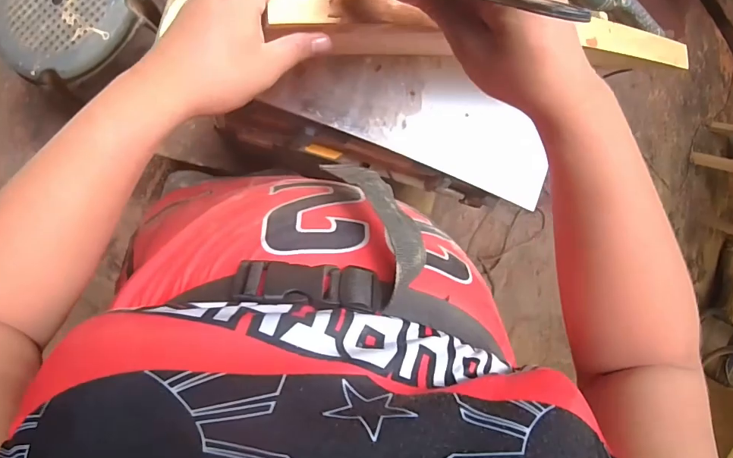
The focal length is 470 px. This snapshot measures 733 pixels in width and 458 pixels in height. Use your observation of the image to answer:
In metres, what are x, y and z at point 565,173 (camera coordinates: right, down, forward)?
(0.131, -0.036, 0.285)

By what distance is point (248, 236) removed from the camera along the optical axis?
0.282 metres

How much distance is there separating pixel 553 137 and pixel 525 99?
1.25 inches

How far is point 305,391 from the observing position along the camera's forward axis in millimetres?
189

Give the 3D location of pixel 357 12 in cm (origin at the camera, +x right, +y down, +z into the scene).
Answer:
(-0.3, -16.2, 32.3)

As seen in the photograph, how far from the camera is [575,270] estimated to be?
312 millimetres

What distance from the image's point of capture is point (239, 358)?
0.186 m

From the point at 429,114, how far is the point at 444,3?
1.038ft

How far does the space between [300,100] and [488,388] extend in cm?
38.8

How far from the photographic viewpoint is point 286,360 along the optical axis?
0.197m

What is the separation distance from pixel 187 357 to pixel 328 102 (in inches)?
15.52

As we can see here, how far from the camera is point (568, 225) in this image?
1.001 feet

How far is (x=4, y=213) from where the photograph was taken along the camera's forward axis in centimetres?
23.2

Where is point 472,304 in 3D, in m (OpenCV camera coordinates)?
(0.070, 0.048, 0.296)

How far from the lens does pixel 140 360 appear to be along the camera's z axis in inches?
6.47

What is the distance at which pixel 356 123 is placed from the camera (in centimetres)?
53.2
